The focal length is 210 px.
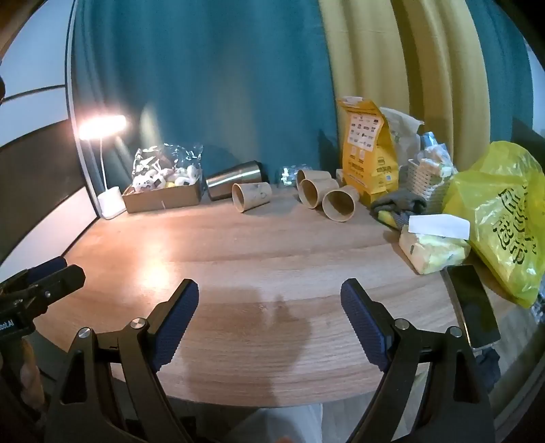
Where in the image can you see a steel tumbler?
(233,178)

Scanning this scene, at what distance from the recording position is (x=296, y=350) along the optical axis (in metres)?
0.214

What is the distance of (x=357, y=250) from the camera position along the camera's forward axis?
353 millimetres

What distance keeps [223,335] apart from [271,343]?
0.064 m

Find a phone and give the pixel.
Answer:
[475, 305]

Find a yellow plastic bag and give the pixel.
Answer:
[504,218]

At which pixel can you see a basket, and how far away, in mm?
[426,184], 361 mm

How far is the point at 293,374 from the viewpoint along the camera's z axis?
188 millimetres

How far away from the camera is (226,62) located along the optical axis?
452 mm

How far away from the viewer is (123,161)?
55.2 cm

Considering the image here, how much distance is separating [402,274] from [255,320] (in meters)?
0.242

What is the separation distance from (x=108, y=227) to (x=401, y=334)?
698mm

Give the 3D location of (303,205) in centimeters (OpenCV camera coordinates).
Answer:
(8.5, -4.4, 51.4)

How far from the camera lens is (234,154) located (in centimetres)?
61.7

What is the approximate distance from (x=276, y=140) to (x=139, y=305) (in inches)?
21.66

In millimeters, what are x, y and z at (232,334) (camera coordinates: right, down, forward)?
(-47, 143, 239)

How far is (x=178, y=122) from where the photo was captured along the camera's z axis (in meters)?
0.537

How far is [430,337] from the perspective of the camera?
5.7 cm

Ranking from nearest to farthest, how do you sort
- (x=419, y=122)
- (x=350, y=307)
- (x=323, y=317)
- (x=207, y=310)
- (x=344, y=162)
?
(x=350, y=307), (x=323, y=317), (x=207, y=310), (x=419, y=122), (x=344, y=162)

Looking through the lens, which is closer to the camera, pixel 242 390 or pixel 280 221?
pixel 242 390

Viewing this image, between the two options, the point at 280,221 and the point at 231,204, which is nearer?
the point at 280,221
